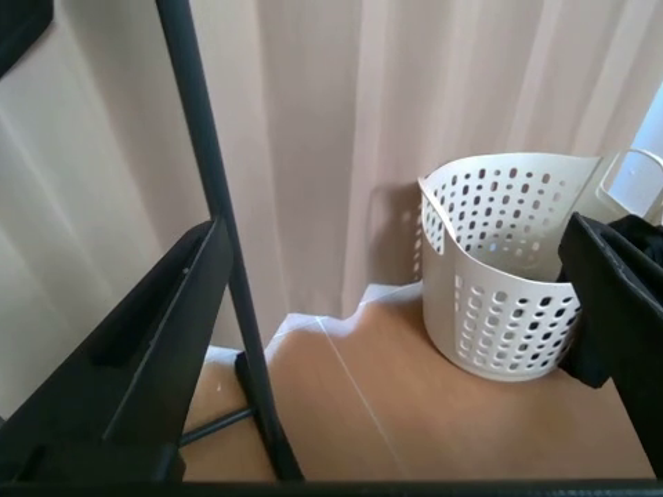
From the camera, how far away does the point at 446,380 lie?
2.946 feet

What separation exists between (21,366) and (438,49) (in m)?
0.789

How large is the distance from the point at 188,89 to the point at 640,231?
70.8 cm

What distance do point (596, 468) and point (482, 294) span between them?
1.272ft

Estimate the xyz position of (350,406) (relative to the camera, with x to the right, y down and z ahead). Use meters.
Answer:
(0.038, 0.302, 0.865)

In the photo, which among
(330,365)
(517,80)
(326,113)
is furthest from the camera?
(330,365)

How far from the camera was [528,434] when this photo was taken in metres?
0.805

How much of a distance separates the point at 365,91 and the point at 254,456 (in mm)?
637

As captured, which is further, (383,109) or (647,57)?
(647,57)

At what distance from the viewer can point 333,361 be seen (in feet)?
3.102

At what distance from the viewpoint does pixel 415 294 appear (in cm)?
106.0

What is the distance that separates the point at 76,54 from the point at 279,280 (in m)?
0.511

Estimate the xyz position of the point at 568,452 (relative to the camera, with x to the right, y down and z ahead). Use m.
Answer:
(0.425, 0.366, 0.775)

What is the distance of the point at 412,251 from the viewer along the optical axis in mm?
964

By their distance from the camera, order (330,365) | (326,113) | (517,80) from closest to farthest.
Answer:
(326,113)
(517,80)
(330,365)

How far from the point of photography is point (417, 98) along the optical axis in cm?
72.8

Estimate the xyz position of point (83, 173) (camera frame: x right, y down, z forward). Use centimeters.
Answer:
(-30.8, -9.5, 59.0)

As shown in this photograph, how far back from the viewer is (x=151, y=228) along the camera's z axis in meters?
0.723

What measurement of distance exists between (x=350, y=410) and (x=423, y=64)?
62.7 centimetres

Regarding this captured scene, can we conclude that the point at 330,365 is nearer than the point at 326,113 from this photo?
No

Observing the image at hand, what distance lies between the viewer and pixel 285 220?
0.831 m

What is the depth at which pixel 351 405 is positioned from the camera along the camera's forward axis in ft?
2.847

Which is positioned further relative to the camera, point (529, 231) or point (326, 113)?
point (529, 231)
